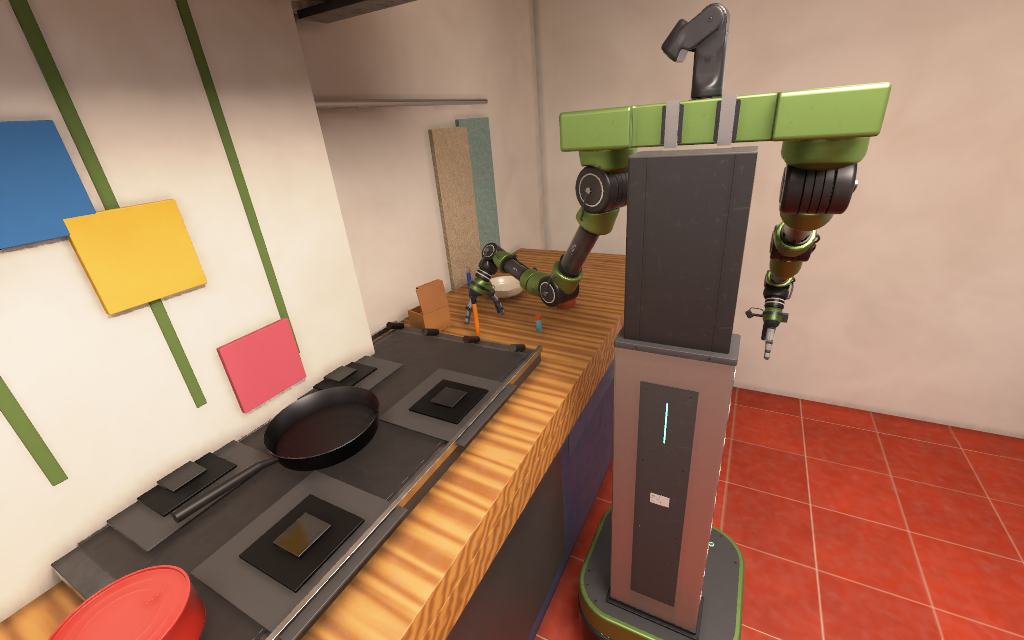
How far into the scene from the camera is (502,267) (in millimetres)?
1548

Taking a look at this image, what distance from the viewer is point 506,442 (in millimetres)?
1062

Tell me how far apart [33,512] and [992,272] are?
10.732ft

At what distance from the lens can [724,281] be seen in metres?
0.834

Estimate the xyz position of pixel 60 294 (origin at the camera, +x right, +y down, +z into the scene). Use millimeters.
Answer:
(-785, -44, 759)

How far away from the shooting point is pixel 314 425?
3.556 feet

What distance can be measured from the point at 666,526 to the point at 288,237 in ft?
4.011

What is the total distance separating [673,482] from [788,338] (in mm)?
1861

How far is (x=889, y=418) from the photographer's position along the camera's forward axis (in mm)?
2364

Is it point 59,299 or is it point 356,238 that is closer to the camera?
point 59,299

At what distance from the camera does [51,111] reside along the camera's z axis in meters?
0.721

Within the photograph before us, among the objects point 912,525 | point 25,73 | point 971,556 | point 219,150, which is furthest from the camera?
point 912,525

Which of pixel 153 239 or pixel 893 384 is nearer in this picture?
pixel 153 239

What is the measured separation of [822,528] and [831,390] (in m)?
0.976

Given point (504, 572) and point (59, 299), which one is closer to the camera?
point (59, 299)

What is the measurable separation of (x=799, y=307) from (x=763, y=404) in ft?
1.960

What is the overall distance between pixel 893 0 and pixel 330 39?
2.189m

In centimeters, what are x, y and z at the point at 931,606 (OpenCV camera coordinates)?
(144.0, 98.4, 150.0)

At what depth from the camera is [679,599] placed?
1.211 m

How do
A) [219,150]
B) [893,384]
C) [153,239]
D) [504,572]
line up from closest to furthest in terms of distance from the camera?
1. [153,239]
2. [219,150]
3. [504,572]
4. [893,384]

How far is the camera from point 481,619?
42.02 inches

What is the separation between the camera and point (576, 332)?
5.136ft

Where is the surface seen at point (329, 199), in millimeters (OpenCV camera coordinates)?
(-507, -335, 1214)
